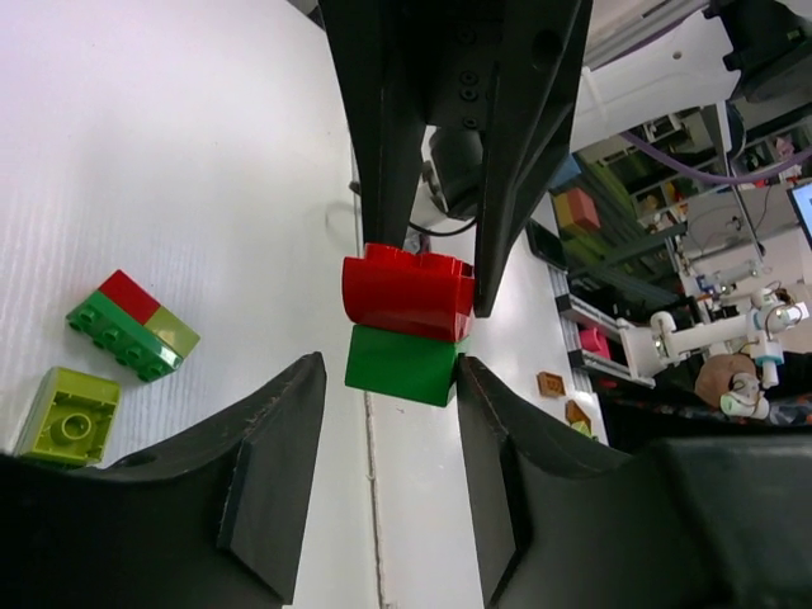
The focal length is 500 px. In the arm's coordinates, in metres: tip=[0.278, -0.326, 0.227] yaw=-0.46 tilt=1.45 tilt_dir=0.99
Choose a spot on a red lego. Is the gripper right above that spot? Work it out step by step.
Red lego: pixel (396, 291)
Going straight down, the gripper lands at: (388, 367)
Error right in the image ~ -0.017 m
Error up in the image ~ 0.010 m
Image right, in the arm's axes = (cos(yaw), sin(yaw)) = (cos(-0.46), sin(-0.46)) = (0.896, -0.444)
Image up, in the arm's axes = (-sin(yaw), cos(yaw)) = (0.444, 0.896)
Move = error right * image right + error up * image up = -0.017 * (0.896, -0.444) + 0.010 * (0.444, 0.896) = (-0.011, 0.017) m
New position = tip + move = (0.278, -0.326) + (-0.011, 0.017) = (0.267, -0.309) m
Length of the move = sqrt((-0.011)**2 + 0.017**2) = 0.02025 m
Lined up (within 0.02 m)? 0.02025 >= 0.02, so no
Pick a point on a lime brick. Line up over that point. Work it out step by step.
Lime brick: pixel (69, 421)
Going straight down, the gripper lands at: (388, 367)
Error right in the image ~ -0.038 m
Error up in the image ~ 0.017 m (measured parallel to the ground, though from here the point appears below the landing spot)
Image right, in the arm's axes = (cos(yaw), sin(yaw)) = (cos(-0.46), sin(-0.46)) = (0.896, -0.444)
Image up, in the arm's axes = (-sin(yaw), cos(yaw)) = (0.444, 0.896)
Move = error right * image right + error up * image up = -0.038 * (0.896, -0.444) + 0.017 * (0.444, 0.896) = (-0.027, 0.032) m
New position = tip + move = (0.278, -0.326) + (-0.027, 0.032) = (0.251, -0.294) m
Length of the move = sqrt((-0.027)**2 + 0.032**2) = 0.042 m
Lined up already (within 0.02 m)? 0.042 >= 0.02, so no
